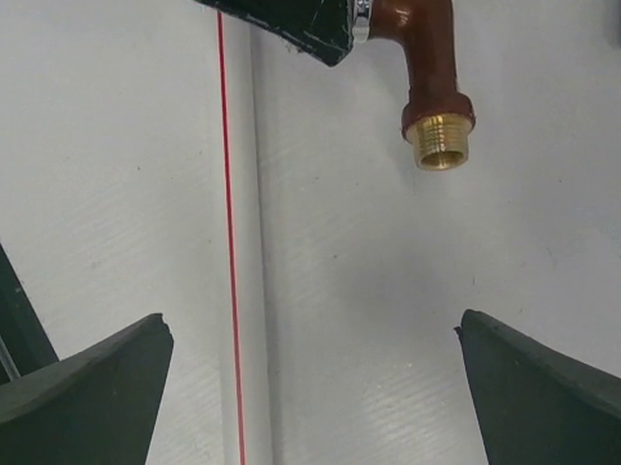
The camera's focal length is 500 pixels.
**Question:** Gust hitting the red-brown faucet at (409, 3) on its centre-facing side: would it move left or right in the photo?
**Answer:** right

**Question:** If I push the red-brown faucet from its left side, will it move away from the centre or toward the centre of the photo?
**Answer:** away from the centre

